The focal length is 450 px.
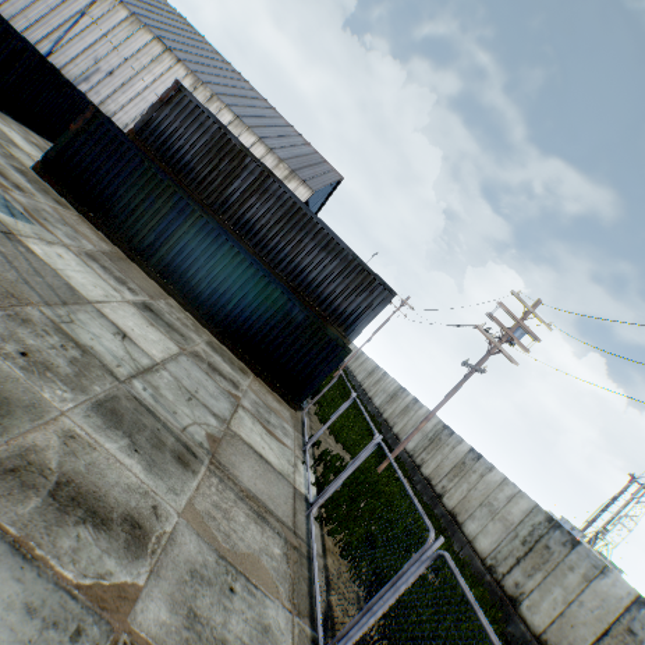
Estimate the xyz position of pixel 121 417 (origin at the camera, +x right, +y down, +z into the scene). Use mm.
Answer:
(-2979, 1411, 6591)

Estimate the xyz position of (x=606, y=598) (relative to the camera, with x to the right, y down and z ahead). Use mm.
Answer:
(7693, 7470, 12130)

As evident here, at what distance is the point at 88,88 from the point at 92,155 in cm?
3143

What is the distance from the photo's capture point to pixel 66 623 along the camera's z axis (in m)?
3.47

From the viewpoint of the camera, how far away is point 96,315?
901 cm

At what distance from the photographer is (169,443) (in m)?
7.05

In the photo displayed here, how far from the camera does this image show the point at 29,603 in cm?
338

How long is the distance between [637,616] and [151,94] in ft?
154

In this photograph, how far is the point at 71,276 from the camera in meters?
9.70

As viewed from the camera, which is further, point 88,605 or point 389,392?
point 389,392

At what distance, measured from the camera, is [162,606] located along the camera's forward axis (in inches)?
171

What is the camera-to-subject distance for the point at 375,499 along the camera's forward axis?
14.3m

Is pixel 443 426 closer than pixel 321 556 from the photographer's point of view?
No

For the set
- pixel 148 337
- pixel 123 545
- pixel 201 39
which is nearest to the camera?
pixel 123 545

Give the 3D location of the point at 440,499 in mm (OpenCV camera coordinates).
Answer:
(5650, 8445, 21294)

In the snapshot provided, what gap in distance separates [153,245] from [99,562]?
504 inches

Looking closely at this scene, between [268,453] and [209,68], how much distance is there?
4716 cm

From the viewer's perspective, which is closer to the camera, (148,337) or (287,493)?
(287,493)

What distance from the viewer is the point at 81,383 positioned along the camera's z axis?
21.2 ft

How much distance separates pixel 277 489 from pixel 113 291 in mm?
6347

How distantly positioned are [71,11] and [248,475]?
48678mm

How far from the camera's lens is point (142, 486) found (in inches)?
222

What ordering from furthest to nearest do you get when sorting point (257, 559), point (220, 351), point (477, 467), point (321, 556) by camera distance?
point (477, 467) > point (220, 351) > point (321, 556) > point (257, 559)
